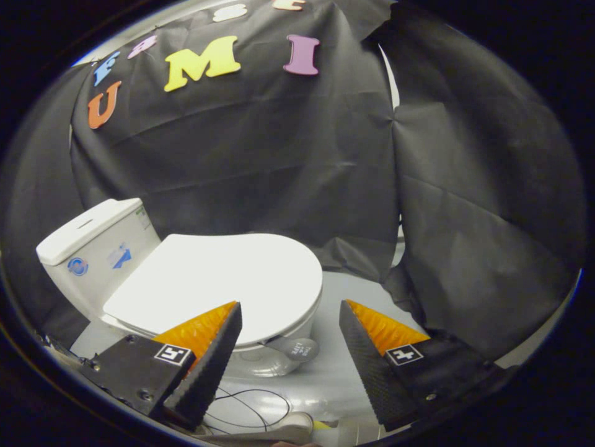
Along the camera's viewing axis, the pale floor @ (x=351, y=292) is 0.836 metres out.
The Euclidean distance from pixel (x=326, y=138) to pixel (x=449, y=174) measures 0.554 metres.
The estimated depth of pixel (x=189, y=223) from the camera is 1.033 metres.
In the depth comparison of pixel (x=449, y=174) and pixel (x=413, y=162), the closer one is pixel (x=449, y=174).
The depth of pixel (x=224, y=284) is 0.353 metres.
